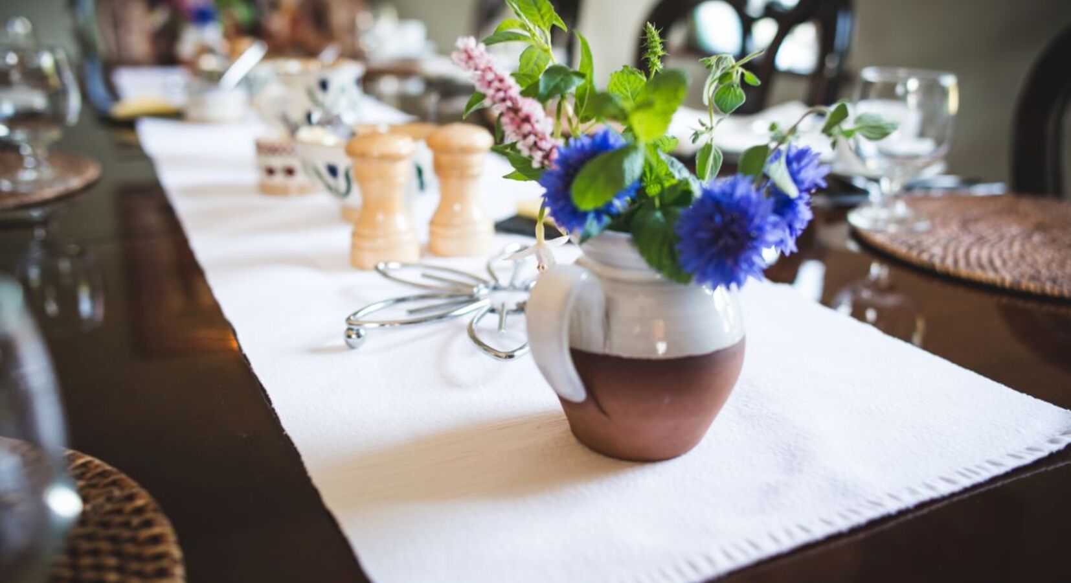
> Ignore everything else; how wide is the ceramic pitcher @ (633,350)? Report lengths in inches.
3.9 in
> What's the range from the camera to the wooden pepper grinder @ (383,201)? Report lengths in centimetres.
79.5 cm
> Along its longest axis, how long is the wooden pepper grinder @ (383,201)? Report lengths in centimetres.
9.4 cm
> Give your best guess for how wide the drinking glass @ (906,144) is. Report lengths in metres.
0.074 m
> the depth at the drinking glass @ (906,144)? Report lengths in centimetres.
86.1 cm
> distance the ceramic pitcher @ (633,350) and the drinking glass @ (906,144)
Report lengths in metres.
0.484 m
